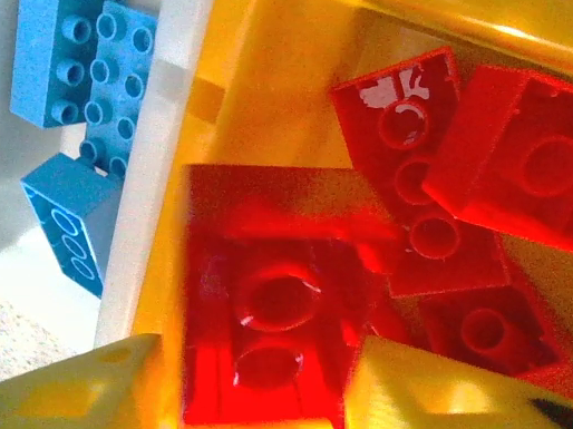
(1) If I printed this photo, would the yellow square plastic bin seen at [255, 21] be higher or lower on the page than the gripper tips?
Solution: higher
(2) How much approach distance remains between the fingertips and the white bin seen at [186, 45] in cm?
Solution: 1.4 cm
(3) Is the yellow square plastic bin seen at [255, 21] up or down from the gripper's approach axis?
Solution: up
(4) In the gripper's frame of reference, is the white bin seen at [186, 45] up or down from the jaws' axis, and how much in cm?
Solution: up by 6.1 cm
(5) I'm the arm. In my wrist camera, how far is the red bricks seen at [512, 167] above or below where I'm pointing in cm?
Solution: up by 3.7 cm
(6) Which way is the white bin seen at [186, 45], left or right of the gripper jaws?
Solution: left
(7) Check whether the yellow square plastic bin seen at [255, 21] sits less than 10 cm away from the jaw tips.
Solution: yes
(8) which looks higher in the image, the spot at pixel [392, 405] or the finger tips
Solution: the finger tips
